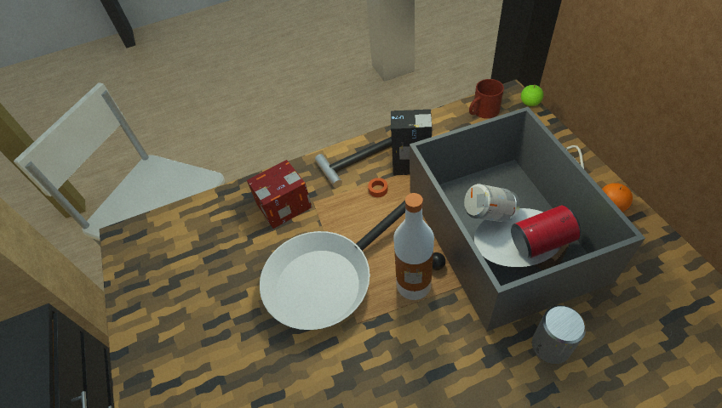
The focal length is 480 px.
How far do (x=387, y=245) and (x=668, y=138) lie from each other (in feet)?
2.353

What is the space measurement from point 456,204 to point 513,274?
224 millimetres

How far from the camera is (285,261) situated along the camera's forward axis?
1100 millimetres

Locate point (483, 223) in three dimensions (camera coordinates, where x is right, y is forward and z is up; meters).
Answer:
(0.271, 1.059, -0.044)

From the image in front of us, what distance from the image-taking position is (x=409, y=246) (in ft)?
2.873

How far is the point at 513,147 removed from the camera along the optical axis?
3.943 ft

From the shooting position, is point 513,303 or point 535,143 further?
point 535,143

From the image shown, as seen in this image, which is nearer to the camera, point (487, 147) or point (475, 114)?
point (487, 147)

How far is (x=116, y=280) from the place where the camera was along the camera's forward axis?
112.7 cm

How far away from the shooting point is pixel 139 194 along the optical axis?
1949 millimetres

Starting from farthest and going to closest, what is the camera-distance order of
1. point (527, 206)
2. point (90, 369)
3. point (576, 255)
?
point (90, 369) → point (527, 206) → point (576, 255)

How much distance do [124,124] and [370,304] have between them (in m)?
1.411

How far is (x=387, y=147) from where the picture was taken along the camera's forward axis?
1.302 meters

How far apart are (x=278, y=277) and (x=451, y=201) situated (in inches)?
17.87

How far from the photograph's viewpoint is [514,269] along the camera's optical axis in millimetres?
1049

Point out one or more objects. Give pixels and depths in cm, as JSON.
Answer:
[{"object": "can", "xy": [546, 231], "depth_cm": 90.1}, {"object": "hammer", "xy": [349, 161], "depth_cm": 126.7}, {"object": "box", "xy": [280, 193], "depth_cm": 112.0}, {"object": "bottle", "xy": [414, 252], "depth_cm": 87.9}]

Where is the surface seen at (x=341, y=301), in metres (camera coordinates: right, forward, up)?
(-0.042, 1.036, -0.211)

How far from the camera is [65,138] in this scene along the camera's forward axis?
169.5 cm
